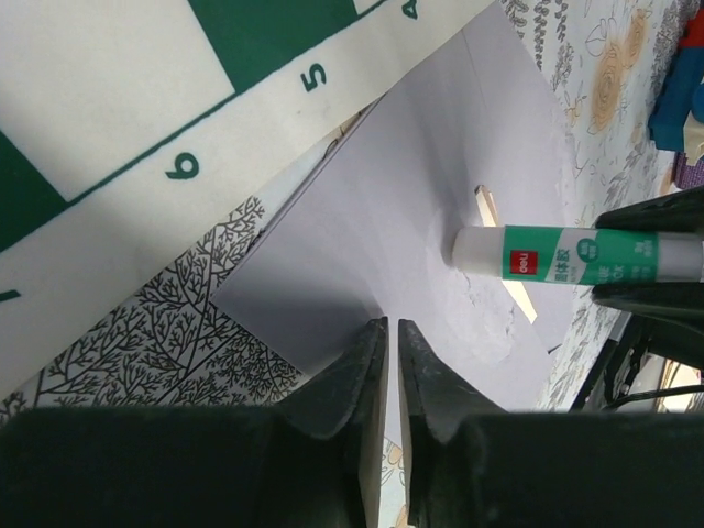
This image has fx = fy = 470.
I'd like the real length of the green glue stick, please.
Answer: approximately 7.8 cm
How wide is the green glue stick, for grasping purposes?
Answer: approximately 1.8 cm
